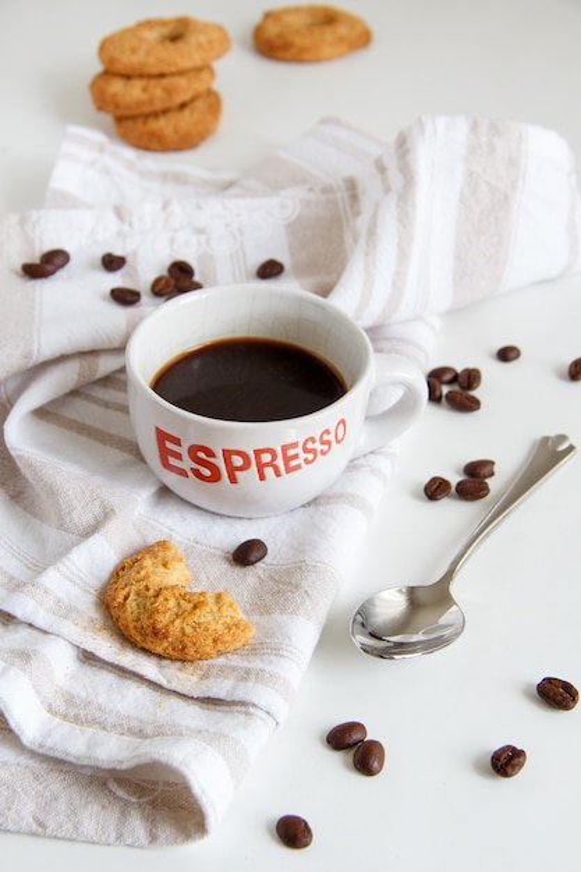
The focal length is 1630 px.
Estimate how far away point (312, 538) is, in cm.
49.6
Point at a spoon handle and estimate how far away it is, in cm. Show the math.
Location: (517, 491)
Opposite edges: (446, 574), (566, 436)
Size in the image = √((566 − 446)² + (574 − 436)²) = 183 px
Actual size ≈ 5.9 cm
Distance from the camera = focal length × actual size ÷ size in the image = 1630 × 5.9 ÷ 183 = 52.6 cm
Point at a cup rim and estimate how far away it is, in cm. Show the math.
Location: (223, 290)
Opposite edges: (126, 351), (371, 357)
Size in the image = √((371 − 126)² + (357 − 351)²) = 245 px
Actual size ≈ 7.5 cm
Distance from the camera = focal length × actual size ÷ size in the image = 1630 × 7.5 ÷ 245 = 49.9 cm
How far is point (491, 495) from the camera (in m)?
0.521
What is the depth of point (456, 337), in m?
0.587
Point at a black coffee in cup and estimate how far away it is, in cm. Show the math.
Location: (250, 380)
Opposite edges: (152, 380), (344, 383)
Size in the image = √((344 − 152)² + (383 − 380)²) = 192 px
Actual size ≈ 6.0 cm
Distance from the camera = focal length × actual size ÷ size in the image = 1630 × 6.0 ÷ 192 = 50.9 cm
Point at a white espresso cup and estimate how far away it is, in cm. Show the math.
Location: (262, 445)
Opposite edges: (131, 403), (424, 397)
Size in the image = √((424 − 131)² + (403 − 397)²) = 293 px
Actual size ≈ 8.9 cm
Distance from the camera = focal length × actual size ÷ size in the image = 1630 × 8.9 ÷ 293 = 49.5 cm
